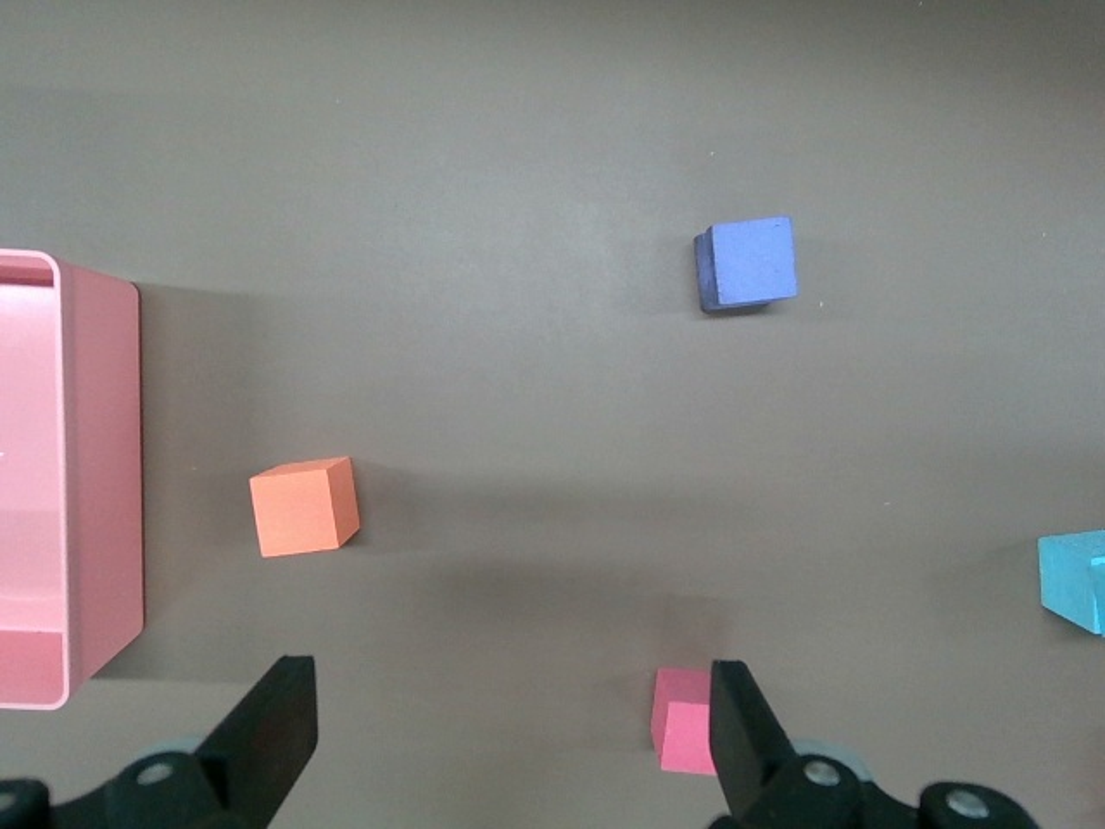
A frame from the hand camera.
To fit around the orange cube seen at column 308, row 508, the fingers should spread 76 millimeters.
A grasp on the purple cube seen at column 748, row 265 requires a jaw opening of about 75 millimeters.
The direct distance between the purple cube seen at column 748, row 265 and the red cube seen at column 686, row 722 works out to 353 millimeters.
The z-distance from the camera to the purple cube seen at column 748, row 265 is 483 millimeters.
